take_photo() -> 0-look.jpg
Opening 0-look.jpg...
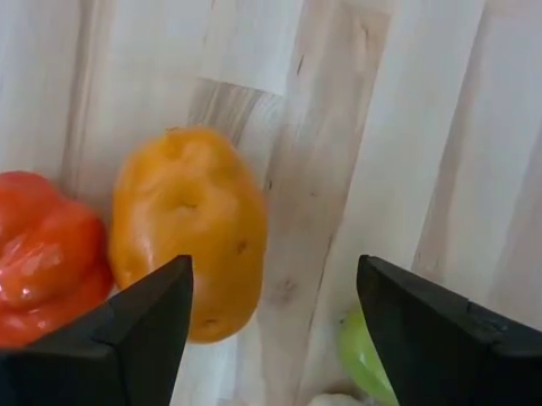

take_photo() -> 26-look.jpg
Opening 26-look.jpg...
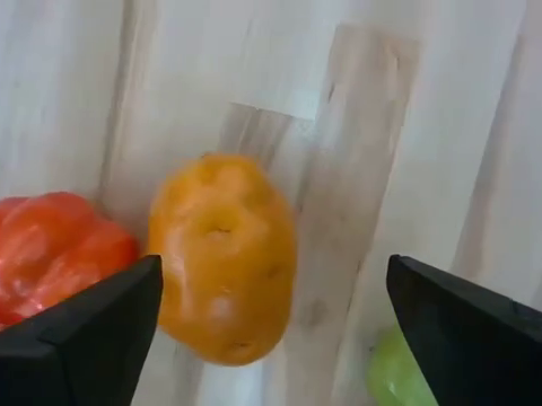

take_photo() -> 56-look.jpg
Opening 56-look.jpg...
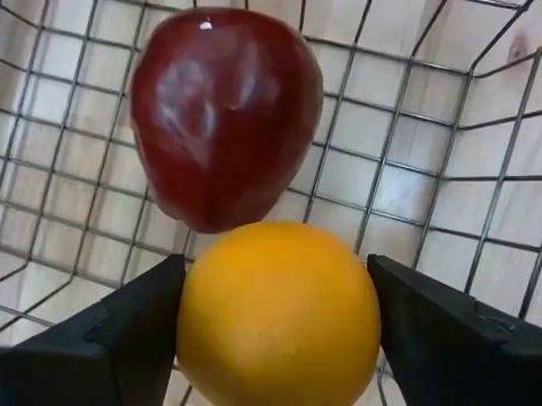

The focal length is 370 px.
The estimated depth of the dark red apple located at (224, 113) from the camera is 120 millimetres.
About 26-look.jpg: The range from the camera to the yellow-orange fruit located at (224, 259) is 135 millimetres.
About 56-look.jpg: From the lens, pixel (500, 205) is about 184 millimetres away.
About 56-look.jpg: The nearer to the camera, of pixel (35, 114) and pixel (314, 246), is pixel (314, 246).
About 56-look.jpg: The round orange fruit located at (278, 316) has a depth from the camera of 75 millimetres.
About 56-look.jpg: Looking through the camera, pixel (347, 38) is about 187 millimetres away.
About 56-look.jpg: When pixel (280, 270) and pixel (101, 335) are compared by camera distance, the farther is pixel (280, 270).
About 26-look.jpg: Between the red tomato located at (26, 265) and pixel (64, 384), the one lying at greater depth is the red tomato located at (26, 265).
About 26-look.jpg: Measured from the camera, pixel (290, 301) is 157 millimetres away.
